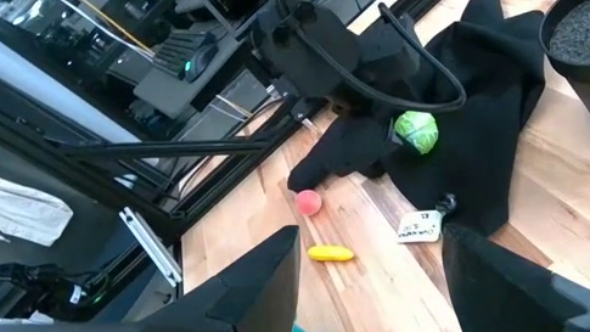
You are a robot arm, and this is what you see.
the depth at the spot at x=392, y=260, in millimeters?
Maybe 395 millimeters.
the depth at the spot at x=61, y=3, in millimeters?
Maybe 3368 millimeters.
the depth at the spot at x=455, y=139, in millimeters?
Maybe 420 millimeters.
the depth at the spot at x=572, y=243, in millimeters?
Maybe 287 millimeters.
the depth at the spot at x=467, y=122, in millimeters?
Maybe 419 millimeters.
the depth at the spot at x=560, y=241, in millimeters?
Maybe 295 millimeters.
